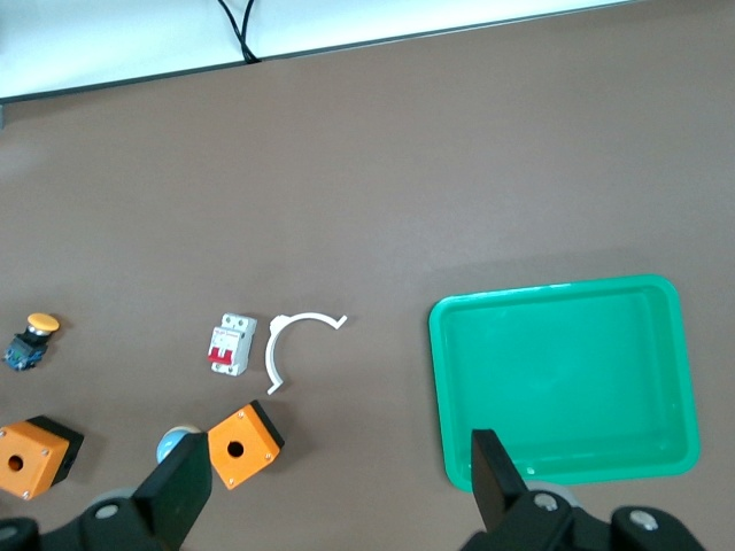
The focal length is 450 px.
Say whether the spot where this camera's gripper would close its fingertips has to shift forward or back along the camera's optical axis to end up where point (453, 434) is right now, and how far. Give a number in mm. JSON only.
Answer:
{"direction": "forward", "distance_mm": 433}

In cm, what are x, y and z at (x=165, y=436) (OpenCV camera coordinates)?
(-28.5, 22.3, 61.6)

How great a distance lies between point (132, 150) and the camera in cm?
66.1

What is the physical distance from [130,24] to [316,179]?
1.232ft

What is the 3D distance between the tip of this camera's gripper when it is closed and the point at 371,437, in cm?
49.0

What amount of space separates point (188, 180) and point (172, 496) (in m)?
0.610

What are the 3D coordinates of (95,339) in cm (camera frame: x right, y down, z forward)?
(-40.6, 9.2, 65.2)

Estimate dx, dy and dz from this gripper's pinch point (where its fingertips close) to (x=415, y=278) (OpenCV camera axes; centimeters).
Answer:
(7.4, -5.8, 46.7)

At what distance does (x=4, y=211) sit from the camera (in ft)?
2.192

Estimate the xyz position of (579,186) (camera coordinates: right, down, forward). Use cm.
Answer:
(29.5, -12.8, 62.4)

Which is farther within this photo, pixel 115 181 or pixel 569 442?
pixel 115 181

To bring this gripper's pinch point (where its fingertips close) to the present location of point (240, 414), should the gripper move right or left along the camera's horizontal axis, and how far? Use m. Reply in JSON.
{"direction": "left", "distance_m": 0.157}

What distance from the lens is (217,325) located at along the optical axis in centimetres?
64.3

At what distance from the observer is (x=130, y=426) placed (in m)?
0.644

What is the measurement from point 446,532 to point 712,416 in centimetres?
39.8

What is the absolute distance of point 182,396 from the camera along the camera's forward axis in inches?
25.27

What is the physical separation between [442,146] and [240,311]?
376mm

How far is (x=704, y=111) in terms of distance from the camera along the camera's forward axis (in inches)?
24.36

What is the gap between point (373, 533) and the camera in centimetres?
61.9

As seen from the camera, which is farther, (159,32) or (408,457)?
(159,32)

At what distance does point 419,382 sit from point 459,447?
10.3 centimetres

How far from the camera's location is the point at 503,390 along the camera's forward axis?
0.617 meters

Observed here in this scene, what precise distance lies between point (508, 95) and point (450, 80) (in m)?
0.085

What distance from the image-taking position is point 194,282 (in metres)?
0.648
